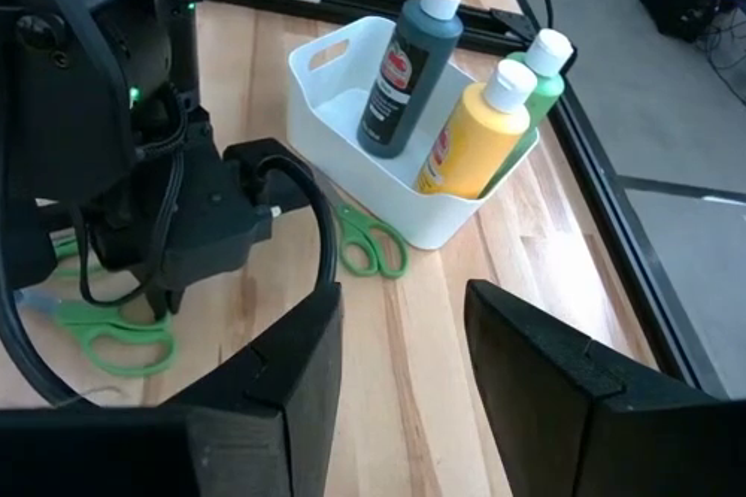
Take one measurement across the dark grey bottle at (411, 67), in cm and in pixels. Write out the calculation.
Actual size ~ 4.5 cm
Edges: (385, 55), (436, 80)
Size in the image = sqrt((436 - 385)**2 + (80 - 55)**2) = 57 px
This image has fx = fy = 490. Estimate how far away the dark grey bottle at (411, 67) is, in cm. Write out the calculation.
Depth = focal length * actual size / size in the image = 490 * 4.5 / 57 = 38.7 cm
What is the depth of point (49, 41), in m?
0.14
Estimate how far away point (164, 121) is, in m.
0.23
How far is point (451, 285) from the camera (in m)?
0.40
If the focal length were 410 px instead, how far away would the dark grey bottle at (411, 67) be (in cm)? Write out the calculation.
Depth = focal length * actual size / size in the image = 410 * 4.5 / 57 = 32.4 cm
